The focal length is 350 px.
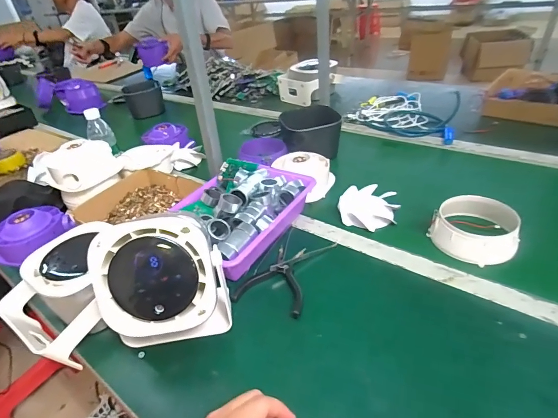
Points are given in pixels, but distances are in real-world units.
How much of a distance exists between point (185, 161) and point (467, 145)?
708mm

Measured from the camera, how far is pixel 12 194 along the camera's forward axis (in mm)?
749

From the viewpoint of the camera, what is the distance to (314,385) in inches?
17.03

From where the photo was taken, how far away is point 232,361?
0.47 m

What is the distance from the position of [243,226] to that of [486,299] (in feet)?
1.21

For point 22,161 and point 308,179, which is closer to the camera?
point 308,179

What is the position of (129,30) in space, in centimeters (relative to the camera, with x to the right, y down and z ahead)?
(-78.5, -93.8, 178.4)

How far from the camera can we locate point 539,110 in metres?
0.90

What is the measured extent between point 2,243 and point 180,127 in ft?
1.82

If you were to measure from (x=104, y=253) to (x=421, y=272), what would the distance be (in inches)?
18.22

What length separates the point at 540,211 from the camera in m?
0.92

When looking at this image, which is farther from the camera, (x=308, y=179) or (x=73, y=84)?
(x=73, y=84)

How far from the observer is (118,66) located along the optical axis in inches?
82.70

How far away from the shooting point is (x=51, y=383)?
4.034 ft

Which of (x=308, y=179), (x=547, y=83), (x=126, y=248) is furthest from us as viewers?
(x=547, y=83)

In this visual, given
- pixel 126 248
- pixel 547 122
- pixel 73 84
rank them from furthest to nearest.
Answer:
pixel 73 84 → pixel 547 122 → pixel 126 248

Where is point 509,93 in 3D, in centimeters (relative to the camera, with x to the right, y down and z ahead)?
(63.8, -32.2, 100.9)

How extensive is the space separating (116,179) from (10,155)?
1.701 feet

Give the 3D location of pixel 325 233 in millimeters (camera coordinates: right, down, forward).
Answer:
(85, 45, 656)

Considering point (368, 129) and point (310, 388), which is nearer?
point (310, 388)

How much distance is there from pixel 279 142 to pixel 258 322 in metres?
0.50

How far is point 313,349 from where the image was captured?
469mm

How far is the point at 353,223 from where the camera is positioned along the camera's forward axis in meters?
0.68
